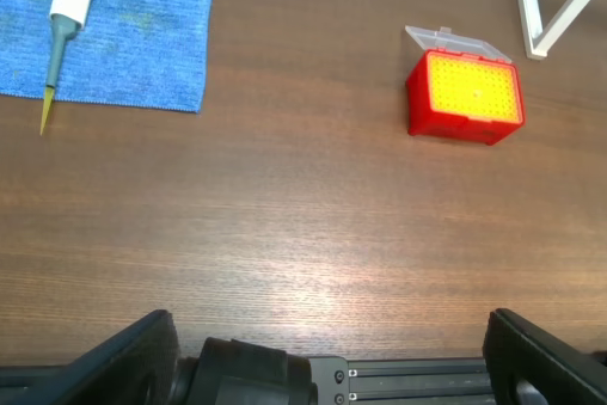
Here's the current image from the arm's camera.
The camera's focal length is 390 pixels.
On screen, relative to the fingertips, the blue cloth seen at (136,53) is higher.
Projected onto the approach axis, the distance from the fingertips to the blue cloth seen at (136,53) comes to 37 cm.
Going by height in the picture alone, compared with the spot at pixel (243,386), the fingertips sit higher.
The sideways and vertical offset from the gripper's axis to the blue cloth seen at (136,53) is 23 cm to the left and 2 cm up.
